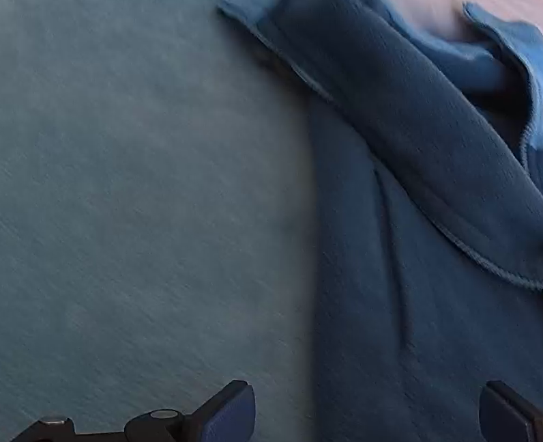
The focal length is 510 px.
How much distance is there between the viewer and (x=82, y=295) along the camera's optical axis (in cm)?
16.2

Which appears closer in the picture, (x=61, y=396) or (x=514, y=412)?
(x=514, y=412)

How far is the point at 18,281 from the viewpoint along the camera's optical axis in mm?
155

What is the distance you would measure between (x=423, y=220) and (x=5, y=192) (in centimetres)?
19.3

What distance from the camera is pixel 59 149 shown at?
199mm

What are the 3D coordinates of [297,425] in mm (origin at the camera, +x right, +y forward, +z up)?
(7, 163, -69)

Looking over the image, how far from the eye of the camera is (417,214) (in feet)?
0.817

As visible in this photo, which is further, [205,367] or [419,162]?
[419,162]

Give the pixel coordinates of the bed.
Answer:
(26, 186)

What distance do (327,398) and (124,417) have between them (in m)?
0.072

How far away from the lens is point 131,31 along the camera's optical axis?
27.5cm

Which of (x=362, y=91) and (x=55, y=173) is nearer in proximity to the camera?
(x=55, y=173)

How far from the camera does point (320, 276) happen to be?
213 millimetres

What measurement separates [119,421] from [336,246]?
0.392 feet

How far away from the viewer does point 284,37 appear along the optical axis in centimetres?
30.0

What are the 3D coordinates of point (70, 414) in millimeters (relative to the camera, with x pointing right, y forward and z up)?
(-61, 135, -54)

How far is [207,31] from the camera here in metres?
0.310

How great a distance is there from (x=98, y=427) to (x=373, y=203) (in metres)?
0.161
